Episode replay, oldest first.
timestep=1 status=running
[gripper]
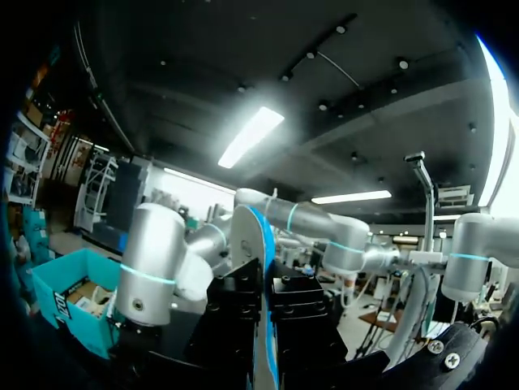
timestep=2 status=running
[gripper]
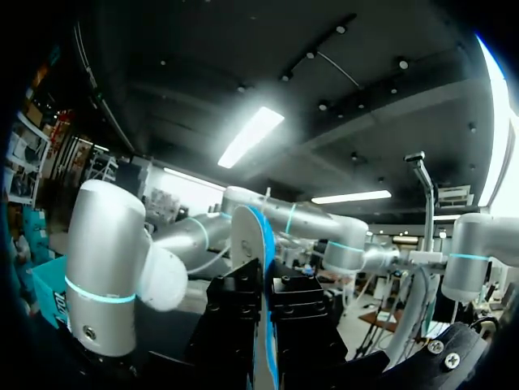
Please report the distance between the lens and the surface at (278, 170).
Approximately 3.98 m.
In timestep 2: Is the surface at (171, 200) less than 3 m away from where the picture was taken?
nope
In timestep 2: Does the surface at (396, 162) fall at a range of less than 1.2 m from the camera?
nope
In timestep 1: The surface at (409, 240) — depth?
Its depth is about 3.99 m.
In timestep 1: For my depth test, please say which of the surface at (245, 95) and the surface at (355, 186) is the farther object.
the surface at (355, 186)
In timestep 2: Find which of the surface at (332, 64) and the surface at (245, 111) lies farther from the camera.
I'd go with the surface at (245, 111).
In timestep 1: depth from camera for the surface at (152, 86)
Around 2.04 m.
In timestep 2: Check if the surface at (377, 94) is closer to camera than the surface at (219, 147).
yep
